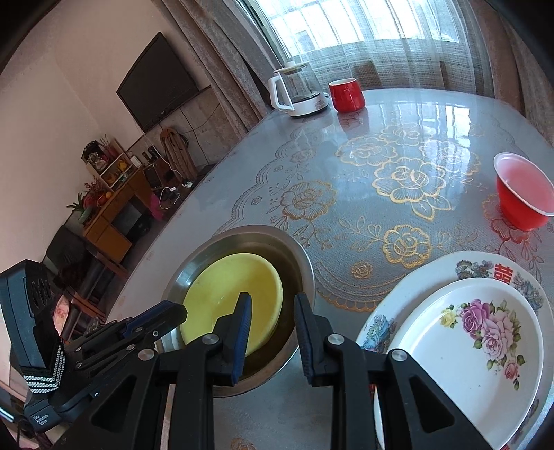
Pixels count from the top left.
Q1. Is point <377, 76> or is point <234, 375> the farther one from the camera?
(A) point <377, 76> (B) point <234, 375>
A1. A

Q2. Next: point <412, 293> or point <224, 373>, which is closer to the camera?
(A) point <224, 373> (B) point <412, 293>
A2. A

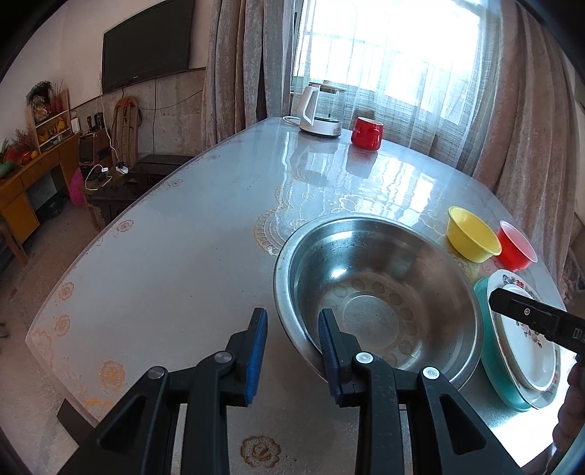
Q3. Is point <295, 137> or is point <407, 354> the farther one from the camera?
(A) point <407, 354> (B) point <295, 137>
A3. B

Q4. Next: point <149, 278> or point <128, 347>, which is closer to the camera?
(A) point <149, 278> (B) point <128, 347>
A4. B

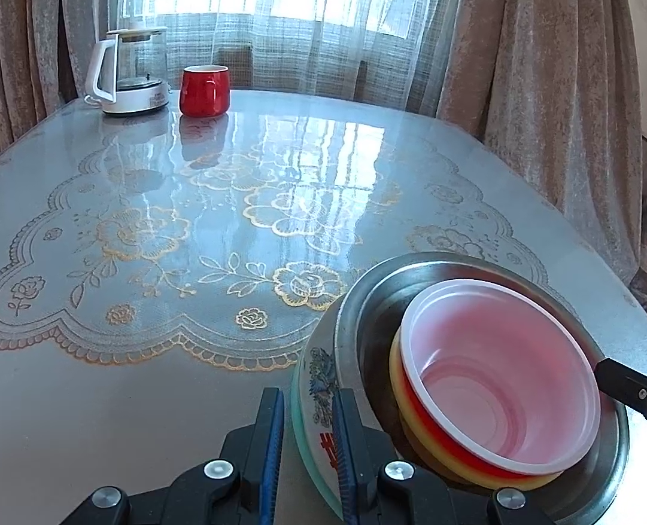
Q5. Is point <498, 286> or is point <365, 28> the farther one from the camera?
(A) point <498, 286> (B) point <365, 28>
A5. B

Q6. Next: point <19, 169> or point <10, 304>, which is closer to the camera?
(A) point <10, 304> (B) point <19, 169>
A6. A

